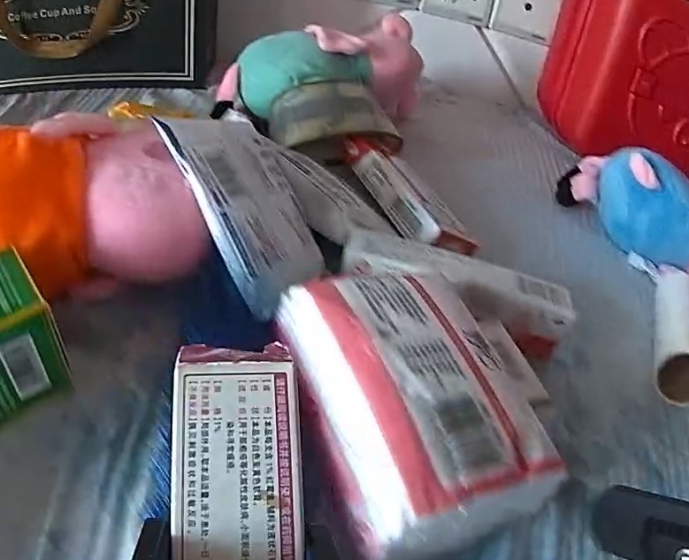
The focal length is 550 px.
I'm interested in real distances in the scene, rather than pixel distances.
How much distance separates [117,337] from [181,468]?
0.17 meters

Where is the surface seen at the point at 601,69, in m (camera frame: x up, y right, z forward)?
(0.221, 0.264, 0.477)

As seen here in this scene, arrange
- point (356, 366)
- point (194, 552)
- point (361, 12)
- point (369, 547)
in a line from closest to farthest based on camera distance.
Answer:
1. point (194, 552)
2. point (369, 547)
3. point (356, 366)
4. point (361, 12)

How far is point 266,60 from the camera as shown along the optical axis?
409 millimetres

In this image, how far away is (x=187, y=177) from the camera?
24.5cm

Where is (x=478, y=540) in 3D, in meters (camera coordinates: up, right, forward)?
(-0.108, 0.062, 0.212)

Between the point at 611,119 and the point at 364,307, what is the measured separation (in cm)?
43.1

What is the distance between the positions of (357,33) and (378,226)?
374 millimetres

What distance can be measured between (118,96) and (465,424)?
17.83 inches

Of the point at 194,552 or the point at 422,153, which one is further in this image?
the point at 422,153

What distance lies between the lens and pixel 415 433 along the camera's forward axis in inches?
7.17

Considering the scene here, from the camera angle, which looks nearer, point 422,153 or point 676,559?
point 676,559

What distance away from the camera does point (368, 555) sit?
0.18 meters

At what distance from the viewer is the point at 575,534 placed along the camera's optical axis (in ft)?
0.74

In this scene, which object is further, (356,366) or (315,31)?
(315,31)

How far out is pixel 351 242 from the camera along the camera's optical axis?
0.29 m

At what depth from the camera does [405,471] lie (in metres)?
0.17

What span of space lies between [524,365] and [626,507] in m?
0.14

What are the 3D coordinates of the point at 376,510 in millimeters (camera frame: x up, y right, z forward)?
(-77, 13, 172)

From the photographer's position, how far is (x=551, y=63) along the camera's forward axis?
1.820ft

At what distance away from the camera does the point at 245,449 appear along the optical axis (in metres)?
0.11

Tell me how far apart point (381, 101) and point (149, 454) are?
367 millimetres

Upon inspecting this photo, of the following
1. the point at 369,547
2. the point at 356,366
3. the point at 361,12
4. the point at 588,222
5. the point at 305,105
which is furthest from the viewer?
the point at 361,12
